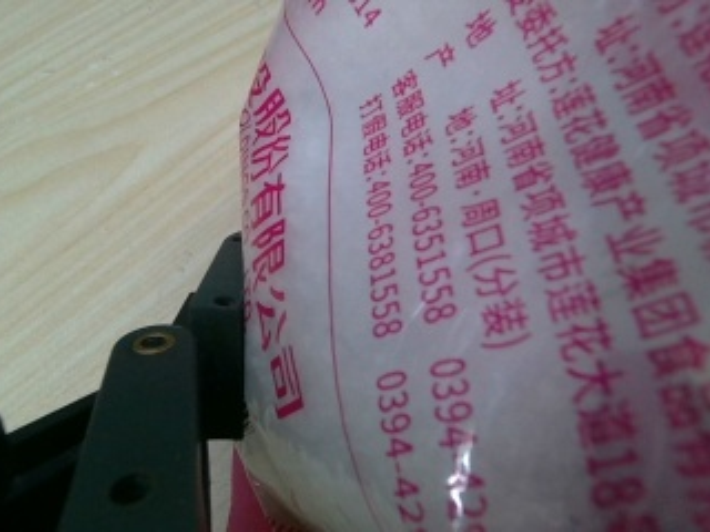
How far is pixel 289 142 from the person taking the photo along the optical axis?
0.261 feet

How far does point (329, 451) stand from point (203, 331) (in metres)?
0.031

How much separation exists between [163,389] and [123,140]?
4.39 inches

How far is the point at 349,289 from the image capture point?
0.217ft

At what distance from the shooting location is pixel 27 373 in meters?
0.111

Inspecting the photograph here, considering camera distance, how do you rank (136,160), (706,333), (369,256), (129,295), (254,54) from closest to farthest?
(706,333) → (369,256) → (129,295) → (136,160) → (254,54)

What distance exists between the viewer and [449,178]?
0.209ft

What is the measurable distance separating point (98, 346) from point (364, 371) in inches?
3.24

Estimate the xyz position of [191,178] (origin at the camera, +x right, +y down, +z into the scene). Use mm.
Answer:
(-48, -26, 139)

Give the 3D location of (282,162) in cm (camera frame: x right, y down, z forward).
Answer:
(-1.2, -1.7, 7.9)

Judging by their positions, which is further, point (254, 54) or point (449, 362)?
point (254, 54)

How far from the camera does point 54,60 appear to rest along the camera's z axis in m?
0.170

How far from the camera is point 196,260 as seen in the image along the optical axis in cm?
12.4

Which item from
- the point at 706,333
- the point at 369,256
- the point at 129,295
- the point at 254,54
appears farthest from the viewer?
the point at 254,54

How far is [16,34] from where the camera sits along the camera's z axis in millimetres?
179

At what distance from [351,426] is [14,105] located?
0.558 ft

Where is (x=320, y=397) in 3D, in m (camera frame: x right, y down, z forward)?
(-0.005, 0.018, 0.065)

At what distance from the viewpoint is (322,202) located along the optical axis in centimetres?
7.3

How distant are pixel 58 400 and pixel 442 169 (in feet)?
0.330

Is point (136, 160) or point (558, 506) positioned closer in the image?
point (558, 506)

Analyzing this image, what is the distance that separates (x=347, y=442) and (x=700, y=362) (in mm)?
38

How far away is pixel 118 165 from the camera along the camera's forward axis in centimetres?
14.3

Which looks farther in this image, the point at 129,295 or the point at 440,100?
the point at 129,295
